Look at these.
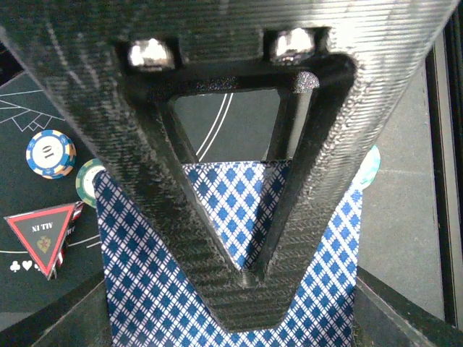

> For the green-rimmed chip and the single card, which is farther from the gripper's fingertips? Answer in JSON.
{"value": "green-rimmed chip"}
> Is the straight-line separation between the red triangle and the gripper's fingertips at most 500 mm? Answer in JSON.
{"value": true}
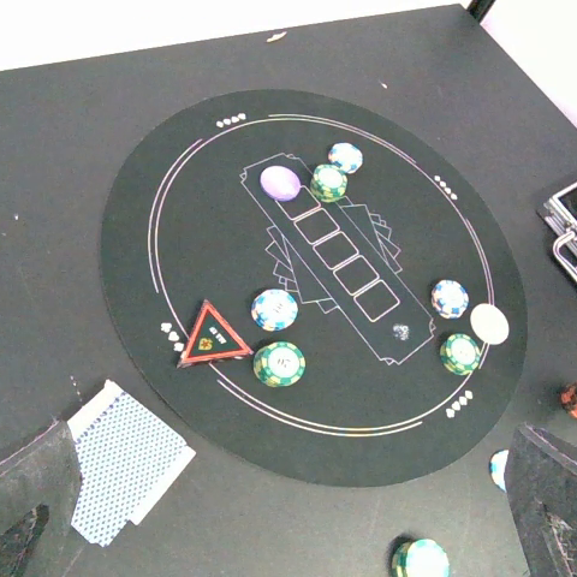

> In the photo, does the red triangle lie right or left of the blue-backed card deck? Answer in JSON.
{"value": "right"}
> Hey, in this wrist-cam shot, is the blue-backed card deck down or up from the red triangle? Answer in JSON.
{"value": "down"}
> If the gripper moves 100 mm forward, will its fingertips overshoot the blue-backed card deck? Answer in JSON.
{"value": false}
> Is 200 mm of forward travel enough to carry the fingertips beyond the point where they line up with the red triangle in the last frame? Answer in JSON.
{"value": false}
